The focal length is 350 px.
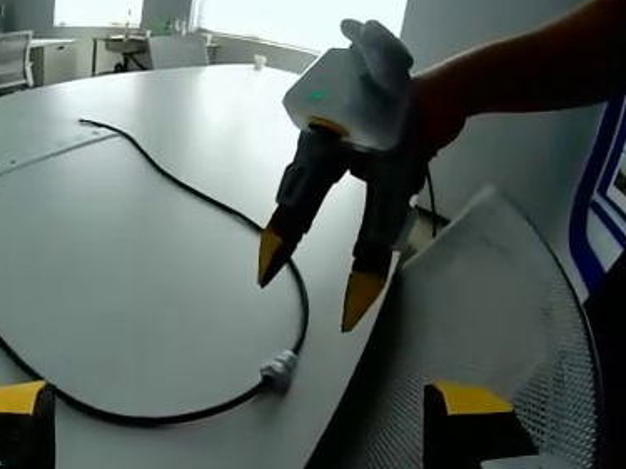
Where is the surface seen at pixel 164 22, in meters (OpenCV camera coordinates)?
(-1.268, -1.979, 2.617)

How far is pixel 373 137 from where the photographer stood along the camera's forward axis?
206 mm

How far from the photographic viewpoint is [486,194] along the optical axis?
1.236 ft

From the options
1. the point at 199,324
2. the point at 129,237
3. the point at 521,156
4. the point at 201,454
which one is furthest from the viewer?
the point at 521,156

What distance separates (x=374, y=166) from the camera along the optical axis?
0.800 feet

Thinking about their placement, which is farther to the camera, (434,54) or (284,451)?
(434,54)

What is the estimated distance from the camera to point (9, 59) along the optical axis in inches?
78.99

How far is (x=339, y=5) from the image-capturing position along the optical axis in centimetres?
219.5

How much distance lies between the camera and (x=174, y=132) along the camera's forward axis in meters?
0.690

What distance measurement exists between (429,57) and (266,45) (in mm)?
1254

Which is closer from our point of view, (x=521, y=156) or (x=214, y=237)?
(x=214, y=237)

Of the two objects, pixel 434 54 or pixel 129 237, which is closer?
pixel 129 237

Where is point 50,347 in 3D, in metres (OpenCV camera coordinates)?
(-0.209, 0.096, 0.219)

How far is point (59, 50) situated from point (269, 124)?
3336 mm

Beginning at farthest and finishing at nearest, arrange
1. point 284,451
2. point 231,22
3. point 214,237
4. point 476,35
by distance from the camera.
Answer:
point 231,22, point 476,35, point 214,237, point 284,451

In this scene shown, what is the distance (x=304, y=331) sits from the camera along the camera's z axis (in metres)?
0.322

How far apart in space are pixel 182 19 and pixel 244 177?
286.0 cm

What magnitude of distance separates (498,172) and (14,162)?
100.95 inches

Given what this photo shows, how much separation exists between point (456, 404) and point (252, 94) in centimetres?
127.5

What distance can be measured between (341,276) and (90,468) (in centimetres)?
32.8

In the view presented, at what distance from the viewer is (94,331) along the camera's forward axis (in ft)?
0.821

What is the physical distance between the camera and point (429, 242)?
1.447 ft

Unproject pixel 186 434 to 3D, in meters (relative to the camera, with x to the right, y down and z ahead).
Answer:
(-0.082, 0.143, 0.208)
